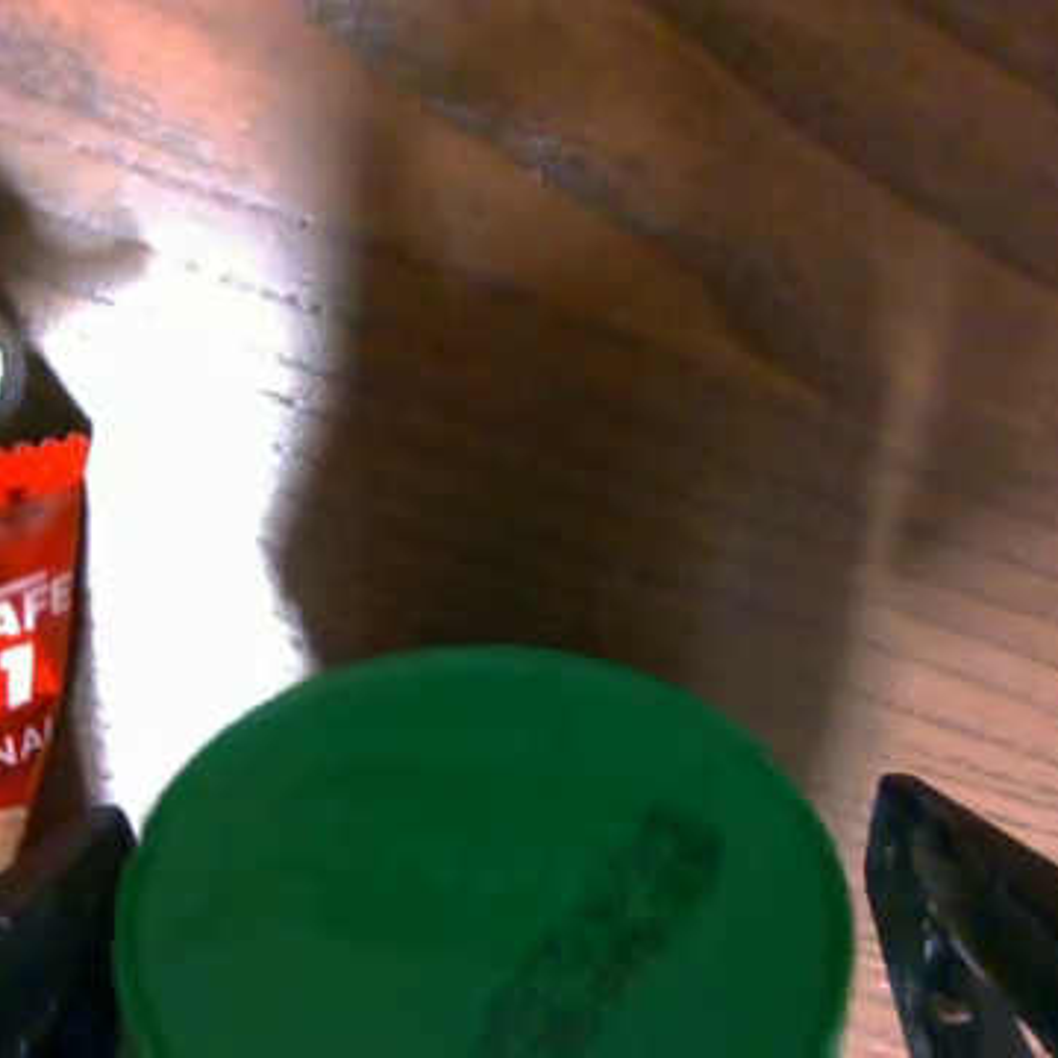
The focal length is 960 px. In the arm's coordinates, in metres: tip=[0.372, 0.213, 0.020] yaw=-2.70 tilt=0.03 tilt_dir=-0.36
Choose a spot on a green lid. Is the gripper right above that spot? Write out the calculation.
Green lid: at (486, 862)
Where the gripper would land: (480, 875)
Error right in the image: about 0.001 m
Error up in the image: about 0.005 m
Image right, in the arm's axes = (cos(yaw), sin(yaw)) = (cos(-2.70), sin(-2.70)) = (-0.904, -0.427)
Image up, in the arm's axes = (-sin(yaw), cos(yaw)) = (0.427, -0.904)
Move = error right * image right + error up * image up = 0.001 * (-0.904, -0.427) + 0.005 * (0.427, -0.904) = (0.001, -0.005) m
New position = tip + move = (0.372, 0.213) + (0.001, -0.005) = (0.373, 0.208) m
Distance to move = sqrt(0.001^2 + (-0.005)^2) = 0.005 m
Lined up (within 0.02 m)? 0.005 < 0.02, so yes
